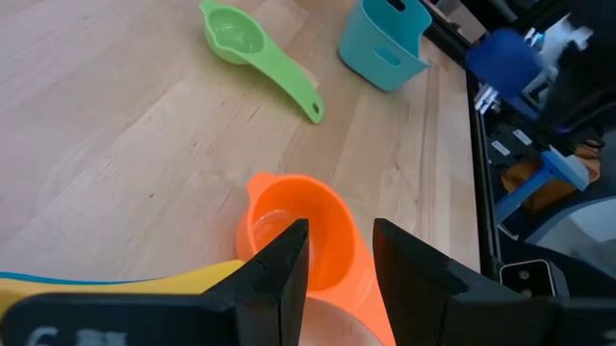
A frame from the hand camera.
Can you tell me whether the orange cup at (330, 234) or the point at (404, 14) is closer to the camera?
The orange cup at (330, 234)
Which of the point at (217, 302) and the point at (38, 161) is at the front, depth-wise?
The point at (217, 302)
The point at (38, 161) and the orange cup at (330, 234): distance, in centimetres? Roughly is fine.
About 17cm
